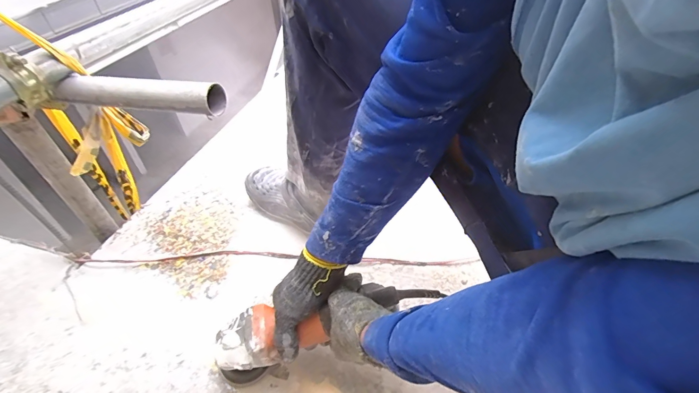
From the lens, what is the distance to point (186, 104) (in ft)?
1.721

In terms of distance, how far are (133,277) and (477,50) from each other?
2.318ft

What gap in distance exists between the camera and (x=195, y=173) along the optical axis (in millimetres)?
905

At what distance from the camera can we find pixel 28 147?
601mm

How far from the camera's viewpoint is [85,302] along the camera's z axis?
639 millimetres

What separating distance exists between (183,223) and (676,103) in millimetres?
818

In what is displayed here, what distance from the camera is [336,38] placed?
0.418 meters

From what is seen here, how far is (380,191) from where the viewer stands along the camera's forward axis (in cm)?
38.1

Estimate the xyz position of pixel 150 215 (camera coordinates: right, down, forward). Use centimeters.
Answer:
(-45.3, 4.3, 80.2)

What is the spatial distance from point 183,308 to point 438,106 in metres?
0.559

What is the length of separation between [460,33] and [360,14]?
0.506ft

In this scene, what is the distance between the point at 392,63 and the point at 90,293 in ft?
2.246

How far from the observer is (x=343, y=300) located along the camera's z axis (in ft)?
1.440

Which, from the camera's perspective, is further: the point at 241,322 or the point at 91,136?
the point at 91,136

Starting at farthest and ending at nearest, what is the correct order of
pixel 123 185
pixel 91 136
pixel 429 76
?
pixel 123 185
pixel 91 136
pixel 429 76

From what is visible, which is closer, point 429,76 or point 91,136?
point 429,76

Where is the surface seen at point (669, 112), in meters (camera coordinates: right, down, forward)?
(0.116, -0.031, 0.128)

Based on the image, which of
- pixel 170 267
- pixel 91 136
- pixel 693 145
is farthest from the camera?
pixel 170 267

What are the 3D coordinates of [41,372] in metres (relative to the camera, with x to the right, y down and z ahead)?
(-0.484, 0.277, 0.552)

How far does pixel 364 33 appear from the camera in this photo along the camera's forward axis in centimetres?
39.9

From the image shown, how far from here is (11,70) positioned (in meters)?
0.495

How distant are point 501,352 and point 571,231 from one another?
3.47 inches

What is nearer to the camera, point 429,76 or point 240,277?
point 429,76
